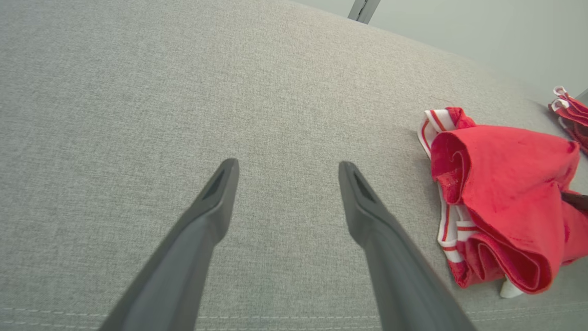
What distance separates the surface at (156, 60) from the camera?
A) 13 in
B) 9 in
B)
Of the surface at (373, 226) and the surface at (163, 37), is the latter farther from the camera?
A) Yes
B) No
A)
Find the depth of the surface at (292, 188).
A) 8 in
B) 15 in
A)
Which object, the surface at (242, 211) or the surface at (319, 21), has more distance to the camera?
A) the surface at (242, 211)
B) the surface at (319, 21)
B)
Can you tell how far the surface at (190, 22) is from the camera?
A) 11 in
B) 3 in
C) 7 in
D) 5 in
A)
